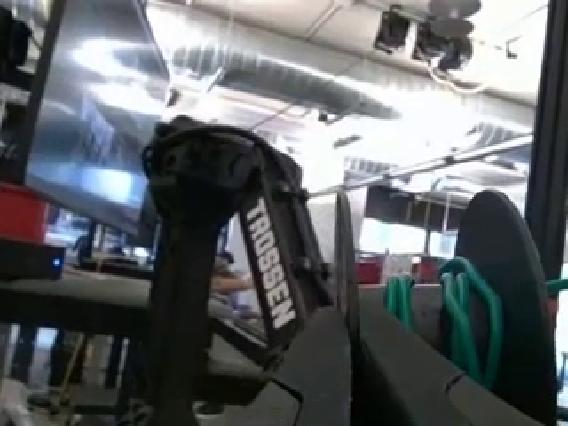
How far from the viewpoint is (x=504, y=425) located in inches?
2.39

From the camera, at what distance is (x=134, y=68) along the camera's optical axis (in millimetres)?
1089

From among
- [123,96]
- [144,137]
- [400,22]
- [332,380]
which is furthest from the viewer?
[400,22]

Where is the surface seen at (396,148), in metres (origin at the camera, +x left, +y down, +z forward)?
(-0.977, -0.559, 5.002)

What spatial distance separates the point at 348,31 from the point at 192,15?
1114 millimetres

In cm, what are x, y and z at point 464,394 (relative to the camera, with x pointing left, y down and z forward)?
(-2.2, 2.2, 6.8)

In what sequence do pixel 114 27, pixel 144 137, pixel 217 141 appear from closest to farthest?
pixel 217 141, pixel 114 27, pixel 144 137

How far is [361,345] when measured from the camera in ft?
0.281

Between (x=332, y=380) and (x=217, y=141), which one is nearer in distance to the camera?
(x=332, y=380)

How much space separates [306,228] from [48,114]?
516 millimetres

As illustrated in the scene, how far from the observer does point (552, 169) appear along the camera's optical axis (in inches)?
21.82

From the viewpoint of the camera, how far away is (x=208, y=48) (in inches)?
164.17

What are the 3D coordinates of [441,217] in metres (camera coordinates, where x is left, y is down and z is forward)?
(-1.395, 0.041, 5.098)

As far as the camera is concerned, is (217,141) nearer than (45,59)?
Yes

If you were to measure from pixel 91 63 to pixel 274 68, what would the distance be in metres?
3.551

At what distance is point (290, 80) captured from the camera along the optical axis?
173.11 inches

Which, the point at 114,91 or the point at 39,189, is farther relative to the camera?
the point at 114,91

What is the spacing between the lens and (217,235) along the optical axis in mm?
477

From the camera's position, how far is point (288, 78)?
14.389 feet

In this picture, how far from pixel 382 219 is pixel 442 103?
45.13 inches

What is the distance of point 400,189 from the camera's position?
5.094 m

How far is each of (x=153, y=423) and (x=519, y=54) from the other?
13.548 ft

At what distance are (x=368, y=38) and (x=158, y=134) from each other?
3.935 metres
